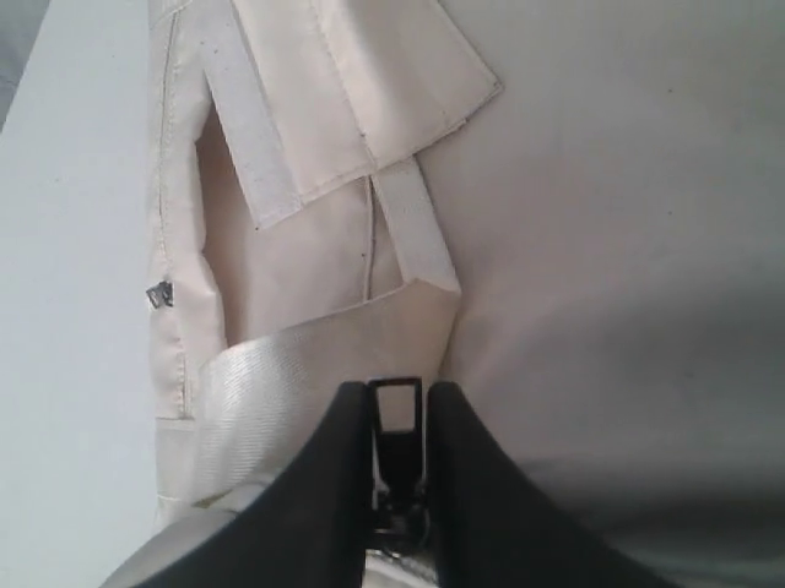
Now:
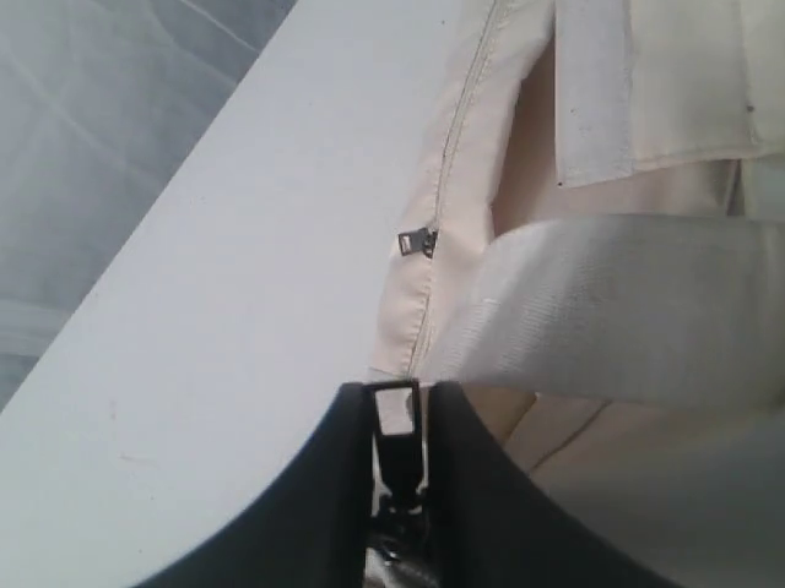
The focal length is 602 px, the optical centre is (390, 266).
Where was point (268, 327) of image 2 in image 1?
[71, 421]
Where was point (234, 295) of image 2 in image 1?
[32, 401]
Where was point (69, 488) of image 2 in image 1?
out of view
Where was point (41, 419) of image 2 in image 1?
out of view
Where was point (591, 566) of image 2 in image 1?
on the gripper
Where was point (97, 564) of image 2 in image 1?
out of view
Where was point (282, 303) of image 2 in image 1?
[77, 394]
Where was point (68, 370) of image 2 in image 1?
out of view
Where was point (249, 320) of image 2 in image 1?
[52, 419]
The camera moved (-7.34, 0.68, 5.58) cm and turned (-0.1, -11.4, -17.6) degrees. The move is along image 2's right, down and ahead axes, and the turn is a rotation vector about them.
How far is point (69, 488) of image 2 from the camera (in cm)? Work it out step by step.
In image 1: out of view, so can't triangulate
Depth by eye ≈ 47.0 cm
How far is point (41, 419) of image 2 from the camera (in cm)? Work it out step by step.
In image 1: out of view, so can't triangulate
Depth by eye ≈ 51.9 cm
